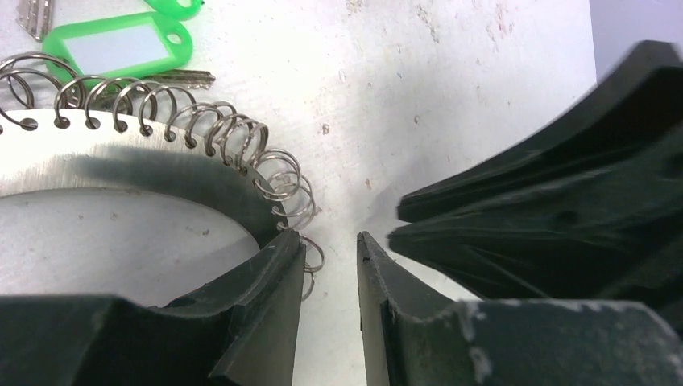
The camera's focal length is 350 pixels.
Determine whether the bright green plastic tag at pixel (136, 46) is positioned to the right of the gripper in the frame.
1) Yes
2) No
2
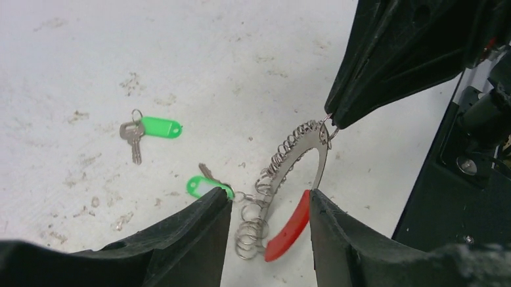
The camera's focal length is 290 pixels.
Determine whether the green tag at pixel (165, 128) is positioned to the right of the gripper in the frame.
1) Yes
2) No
2
